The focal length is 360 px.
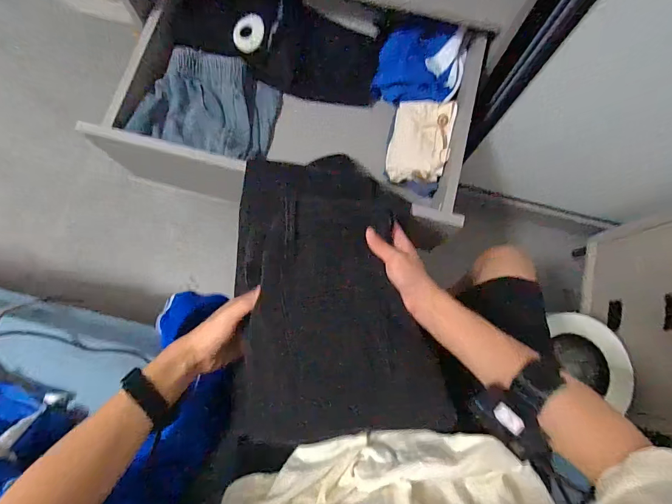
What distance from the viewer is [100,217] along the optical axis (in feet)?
4.281

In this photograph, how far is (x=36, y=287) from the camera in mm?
1258

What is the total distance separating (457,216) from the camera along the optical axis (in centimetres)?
62.2

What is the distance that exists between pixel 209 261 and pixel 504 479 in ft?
3.050

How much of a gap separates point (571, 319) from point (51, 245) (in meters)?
1.651

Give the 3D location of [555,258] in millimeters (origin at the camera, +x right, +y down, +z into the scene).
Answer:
(711, 23, 1179)

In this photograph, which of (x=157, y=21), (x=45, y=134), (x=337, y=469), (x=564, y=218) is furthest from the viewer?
(x=45, y=134)

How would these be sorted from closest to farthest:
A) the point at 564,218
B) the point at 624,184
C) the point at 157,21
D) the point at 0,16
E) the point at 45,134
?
the point at 157,21
the point at 624,184
the point at 564,218
the point at 45,134
the point at 0,16

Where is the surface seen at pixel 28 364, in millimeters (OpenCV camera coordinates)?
(-422, 155, 500)

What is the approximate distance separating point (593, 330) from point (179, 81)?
3.557 feet

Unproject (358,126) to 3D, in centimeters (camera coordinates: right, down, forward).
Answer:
(4.9, -28.1, 81.1)

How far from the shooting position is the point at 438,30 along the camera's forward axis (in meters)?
0.761

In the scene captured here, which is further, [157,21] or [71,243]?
[71,243]

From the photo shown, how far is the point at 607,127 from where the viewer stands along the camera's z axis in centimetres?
96.6

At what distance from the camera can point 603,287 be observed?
990 mm

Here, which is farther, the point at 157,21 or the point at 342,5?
the point at 342,5

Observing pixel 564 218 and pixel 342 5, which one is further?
pixel 564 218

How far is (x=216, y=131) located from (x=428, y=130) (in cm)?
43.3

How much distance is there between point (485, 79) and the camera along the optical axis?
763 millimetres

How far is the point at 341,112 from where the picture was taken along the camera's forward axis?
82.6 cm

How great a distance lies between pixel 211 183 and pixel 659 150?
1138 mm

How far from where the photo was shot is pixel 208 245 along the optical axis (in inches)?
43.11

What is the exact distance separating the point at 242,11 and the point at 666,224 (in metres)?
1.056
